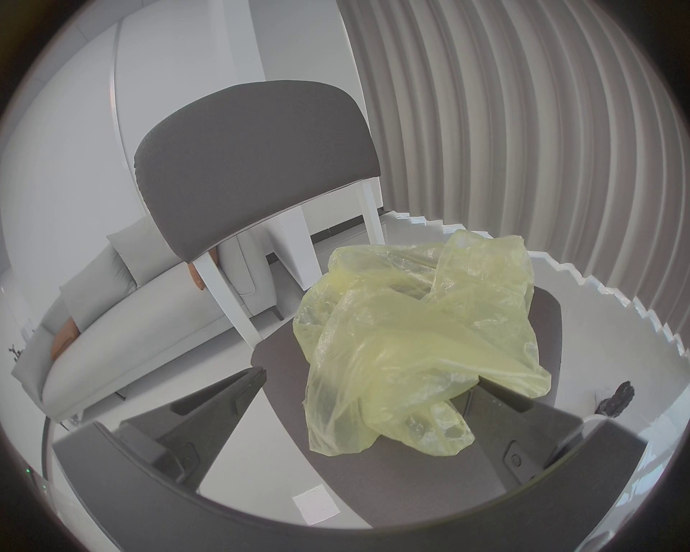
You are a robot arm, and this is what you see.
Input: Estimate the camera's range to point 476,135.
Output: 87.9 centimetres.
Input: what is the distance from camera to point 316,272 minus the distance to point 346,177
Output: 69.3 centimetres.
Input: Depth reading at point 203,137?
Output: 16.7 centimetres.
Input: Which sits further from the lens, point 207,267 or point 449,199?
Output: Point 449,199.
